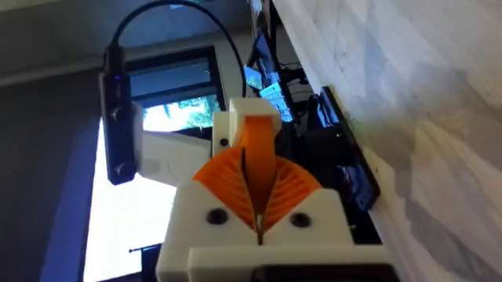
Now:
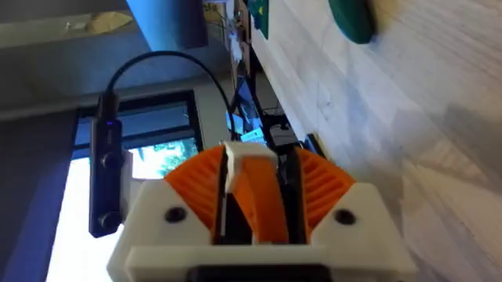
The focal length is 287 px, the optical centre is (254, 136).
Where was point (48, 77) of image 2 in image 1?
[72, 36]
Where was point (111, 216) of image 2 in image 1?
[126, 166]
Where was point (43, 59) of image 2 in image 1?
[65, 17]
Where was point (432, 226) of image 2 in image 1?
[442, 178]
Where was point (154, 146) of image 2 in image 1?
[179, 103]
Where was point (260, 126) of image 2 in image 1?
[277, 80]
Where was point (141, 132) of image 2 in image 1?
[165, 89]
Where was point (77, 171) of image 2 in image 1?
hidden
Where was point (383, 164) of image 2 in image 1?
[397, 116]
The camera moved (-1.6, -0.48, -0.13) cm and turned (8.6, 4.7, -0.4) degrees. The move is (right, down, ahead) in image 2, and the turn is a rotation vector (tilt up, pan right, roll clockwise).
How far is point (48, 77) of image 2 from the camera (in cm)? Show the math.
Same point in image 1: (72, 36)
Lens distortion: small
Without the rotation = (72, 36) rotated by (-8.6, -4.7, 0.4) degrees = (46, 77)
Disparity in x = 46 - 48 = -2 px, too small to triangulate
Depth by eye ≈ 318.1 cm
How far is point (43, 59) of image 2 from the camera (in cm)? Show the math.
Same point in image 1: (65, 17)
Lens distortion: small
Without the rotation = (65, 17) rotated by (-8.6, -4.7, 0.4) degrees = (41, 58)
Disparity in x = 41 - 43 = -2 px, too small to triangulate
Depth by eye ≈ 305.4 cm
